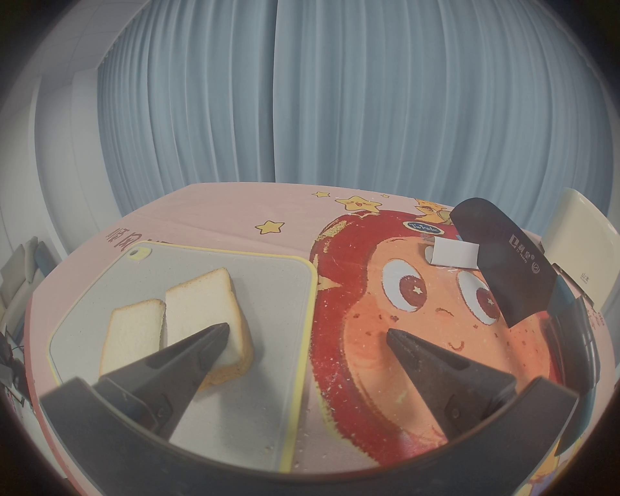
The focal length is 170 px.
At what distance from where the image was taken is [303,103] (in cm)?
65.5

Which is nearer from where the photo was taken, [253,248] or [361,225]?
[253,248]

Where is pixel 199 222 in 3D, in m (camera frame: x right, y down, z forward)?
(-0.167, -0.039, 0.224)

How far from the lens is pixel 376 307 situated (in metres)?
0.11

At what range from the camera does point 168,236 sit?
0.632ft

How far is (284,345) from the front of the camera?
0.286 ft

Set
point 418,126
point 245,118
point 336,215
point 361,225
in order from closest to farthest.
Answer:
point 361,225
point 336,215
point 418,126
point 245,118

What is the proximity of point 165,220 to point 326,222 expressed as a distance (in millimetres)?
282

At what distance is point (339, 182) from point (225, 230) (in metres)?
0.80

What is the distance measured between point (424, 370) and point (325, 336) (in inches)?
2.29

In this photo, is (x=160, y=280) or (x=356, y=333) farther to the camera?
(x=160, y=280)

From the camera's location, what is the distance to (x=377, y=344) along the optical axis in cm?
9.0

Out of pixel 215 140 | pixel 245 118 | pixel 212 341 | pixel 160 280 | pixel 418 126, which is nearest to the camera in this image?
pixel 212 341

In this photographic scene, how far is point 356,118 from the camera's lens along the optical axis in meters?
0.64

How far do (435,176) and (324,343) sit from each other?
0.92 m

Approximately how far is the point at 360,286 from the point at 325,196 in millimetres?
222

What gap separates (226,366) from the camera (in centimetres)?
6.7

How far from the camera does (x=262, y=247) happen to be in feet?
0.56

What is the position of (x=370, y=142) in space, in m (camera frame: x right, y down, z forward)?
(0.285, -0.500, 0.685)

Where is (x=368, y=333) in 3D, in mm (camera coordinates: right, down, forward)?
(37, 54, 96)

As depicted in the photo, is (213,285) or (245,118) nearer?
(213,285)

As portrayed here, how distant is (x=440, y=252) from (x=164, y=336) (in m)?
0.24

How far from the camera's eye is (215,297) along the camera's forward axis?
101 millimetres
